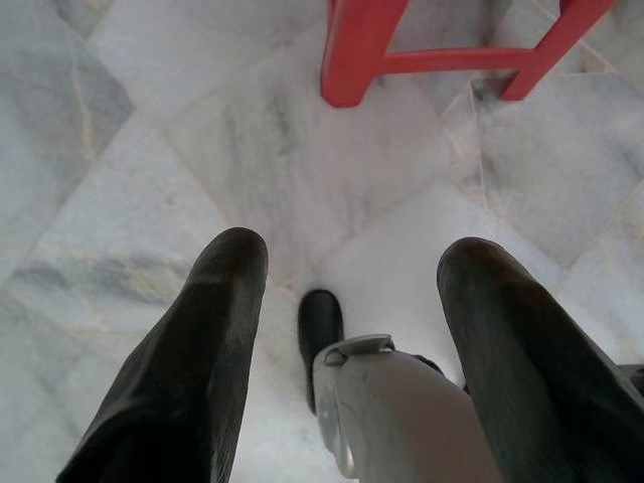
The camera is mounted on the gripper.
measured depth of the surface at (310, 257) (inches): 25.4
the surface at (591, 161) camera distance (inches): 26.2
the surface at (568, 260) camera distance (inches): 26.1
